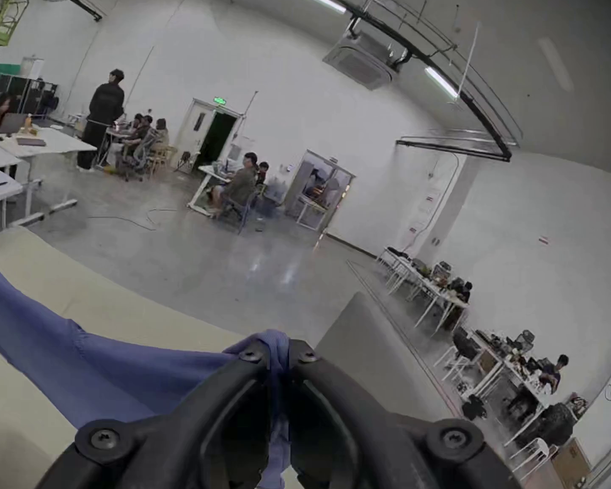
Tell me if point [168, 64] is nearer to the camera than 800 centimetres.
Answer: yes
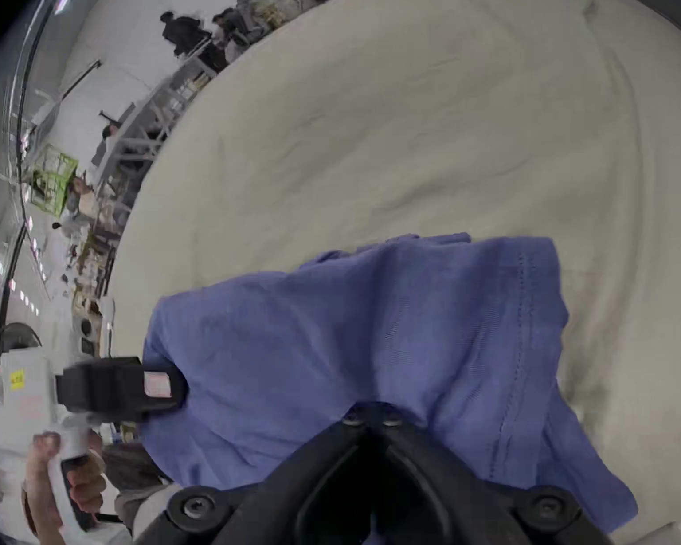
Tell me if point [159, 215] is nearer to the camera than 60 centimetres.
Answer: yes
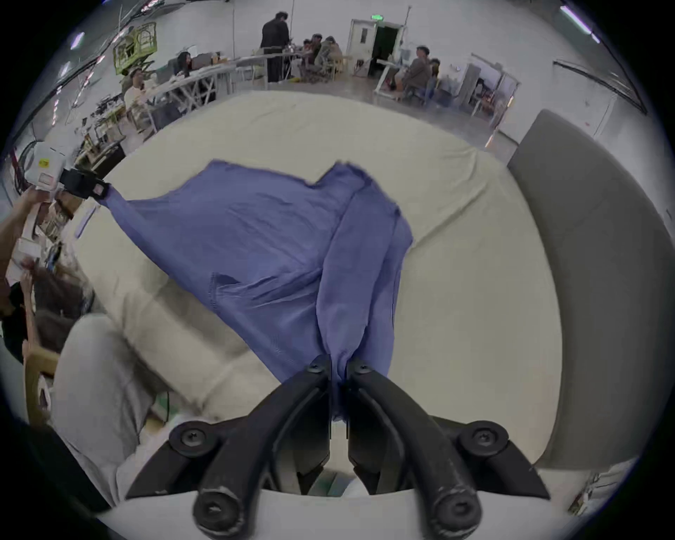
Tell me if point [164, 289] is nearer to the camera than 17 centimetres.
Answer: no
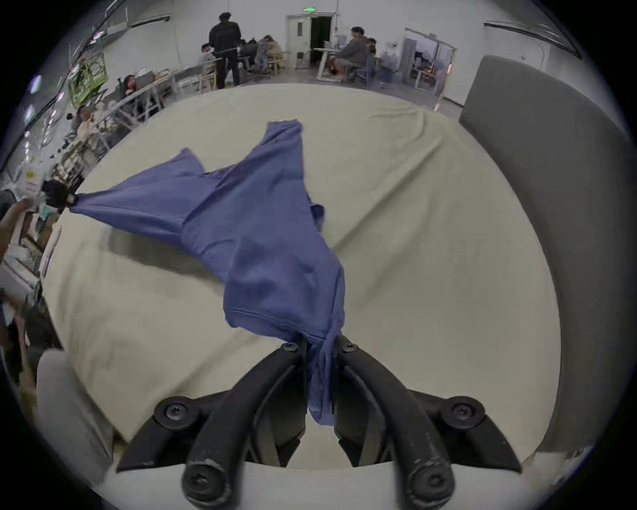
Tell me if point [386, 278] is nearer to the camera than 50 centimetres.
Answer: yes
